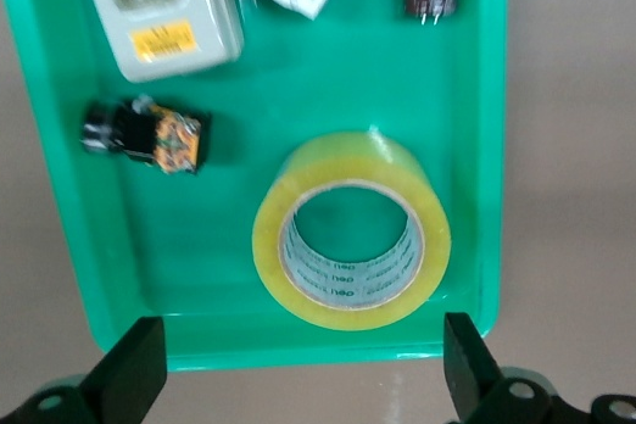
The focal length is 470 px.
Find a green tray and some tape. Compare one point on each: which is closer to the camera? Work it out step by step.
Green tray: pixel (160, 244), depth: about 31.7 cm
Tape: pixel (330, 293), depth: about 28.5 cm
Depths: 28.5 < 31.7
Answer: tape
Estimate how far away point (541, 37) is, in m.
0.28
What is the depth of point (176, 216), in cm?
31.1
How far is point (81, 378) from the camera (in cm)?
35.0
